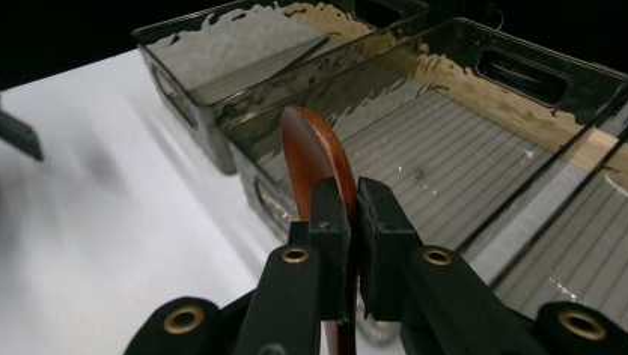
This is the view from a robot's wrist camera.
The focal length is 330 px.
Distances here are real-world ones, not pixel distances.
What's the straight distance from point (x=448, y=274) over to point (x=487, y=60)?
Roughly 32.7 centimeters.
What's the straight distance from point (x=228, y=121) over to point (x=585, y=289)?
Roughly 26.8 centimeters.
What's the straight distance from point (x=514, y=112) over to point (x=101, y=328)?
Roughly 38.1 centimeters.
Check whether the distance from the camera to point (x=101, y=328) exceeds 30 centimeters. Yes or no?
No.
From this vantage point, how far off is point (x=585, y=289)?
Looks like 21.0 centimeters.
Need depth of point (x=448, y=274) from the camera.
About 6.2 centimeters.
